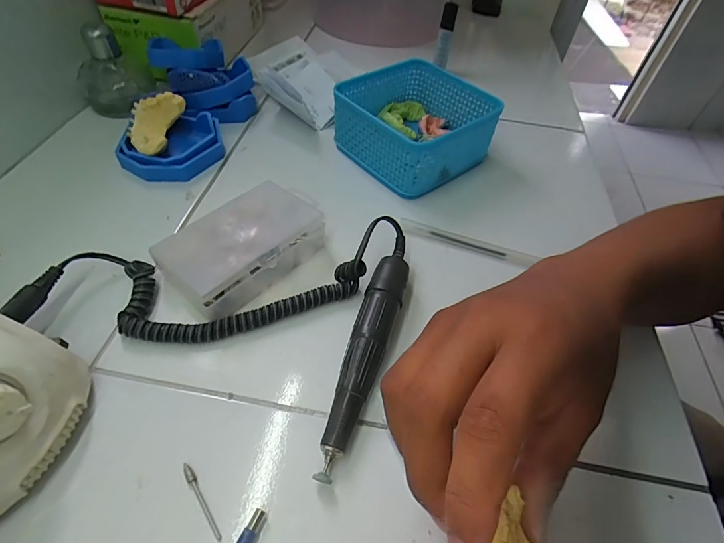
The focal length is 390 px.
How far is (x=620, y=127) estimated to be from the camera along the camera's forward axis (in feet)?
6.30

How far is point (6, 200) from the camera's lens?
0.45m

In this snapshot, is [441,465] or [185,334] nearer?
[441,465]

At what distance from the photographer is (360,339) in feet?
0.86

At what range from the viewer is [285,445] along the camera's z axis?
242 millimetres

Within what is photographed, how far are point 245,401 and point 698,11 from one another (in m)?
2.37

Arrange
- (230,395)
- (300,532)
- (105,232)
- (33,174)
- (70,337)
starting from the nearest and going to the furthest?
(300,532) → (230,395) → (70,337) → (105,232) → (33,174)

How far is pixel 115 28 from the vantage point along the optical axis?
1.482 ft

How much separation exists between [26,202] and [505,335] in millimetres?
552

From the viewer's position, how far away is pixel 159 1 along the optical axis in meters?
0.42

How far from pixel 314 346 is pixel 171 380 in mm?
97

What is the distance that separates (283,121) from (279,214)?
191 mm

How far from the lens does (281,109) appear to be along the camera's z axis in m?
0.46

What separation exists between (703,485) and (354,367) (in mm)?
226

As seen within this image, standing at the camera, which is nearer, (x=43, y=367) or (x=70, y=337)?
(x=43, y=367)

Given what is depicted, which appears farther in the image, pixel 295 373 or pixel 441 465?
pixel 295 373

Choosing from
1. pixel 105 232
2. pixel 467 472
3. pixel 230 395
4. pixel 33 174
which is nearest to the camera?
pixel 467 472

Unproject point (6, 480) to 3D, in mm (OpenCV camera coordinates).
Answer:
(-179, 105, 199)

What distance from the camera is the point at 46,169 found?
0.46 metres

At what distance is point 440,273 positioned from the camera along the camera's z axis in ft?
1.09

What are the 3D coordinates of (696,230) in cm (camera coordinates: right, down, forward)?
(23.7, -2.9, 27.9)

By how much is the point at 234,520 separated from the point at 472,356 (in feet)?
0.55

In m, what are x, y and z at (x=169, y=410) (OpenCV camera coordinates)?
(-0.124, 0.090, 0.254)
